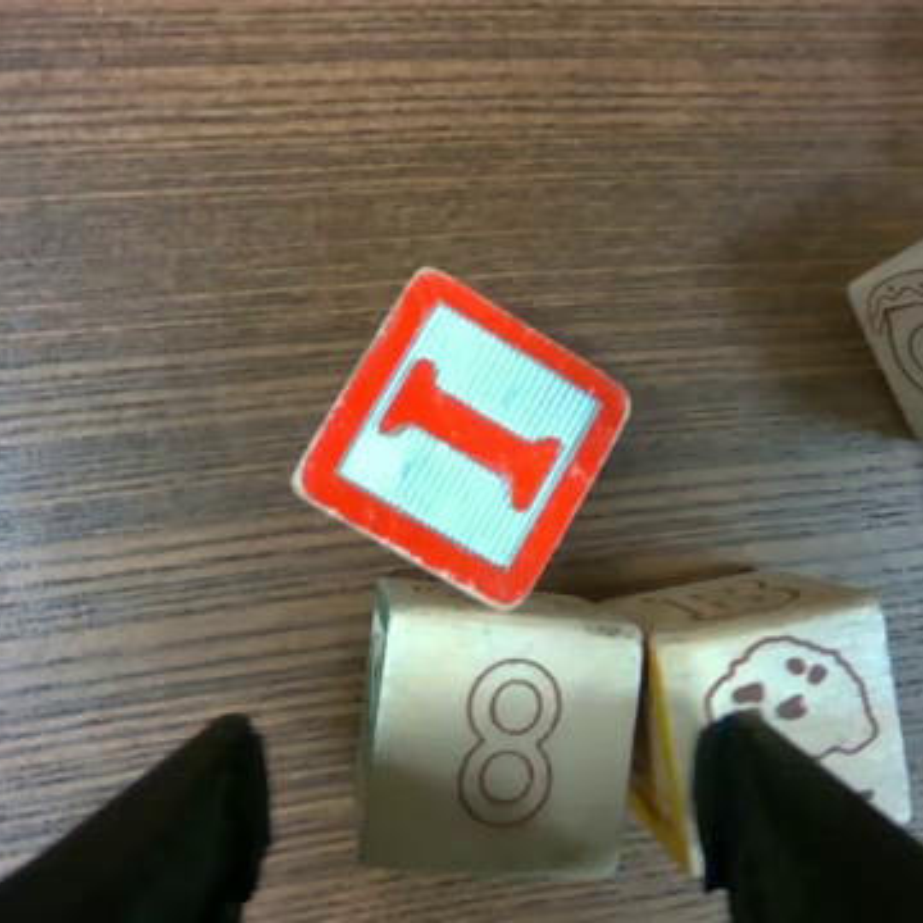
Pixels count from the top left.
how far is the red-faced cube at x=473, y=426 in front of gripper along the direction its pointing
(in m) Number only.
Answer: 0.016
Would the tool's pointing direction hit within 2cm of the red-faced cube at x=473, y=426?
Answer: No
